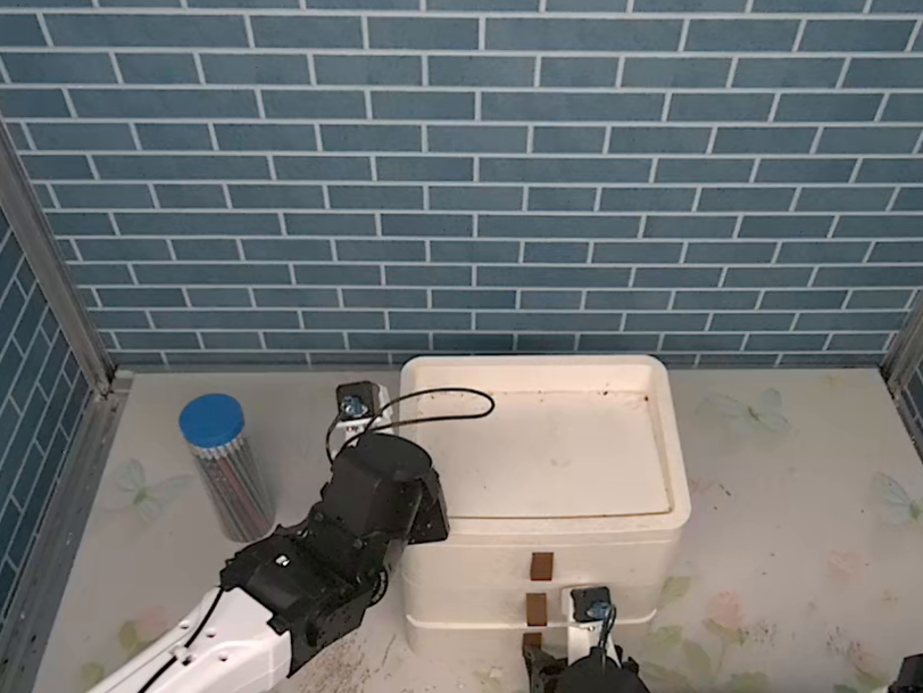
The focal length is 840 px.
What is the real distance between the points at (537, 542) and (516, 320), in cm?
51.4
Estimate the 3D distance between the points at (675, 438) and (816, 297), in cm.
50.4
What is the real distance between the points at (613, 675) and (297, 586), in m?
0.289
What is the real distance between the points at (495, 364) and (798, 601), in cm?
47.9
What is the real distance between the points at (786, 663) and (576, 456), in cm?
37.0
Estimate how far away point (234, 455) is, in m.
0.925
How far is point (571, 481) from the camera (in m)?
0.808
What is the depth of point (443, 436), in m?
0.838
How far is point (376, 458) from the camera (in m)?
0.588
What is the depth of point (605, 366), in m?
0.855
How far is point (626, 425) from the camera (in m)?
0.860
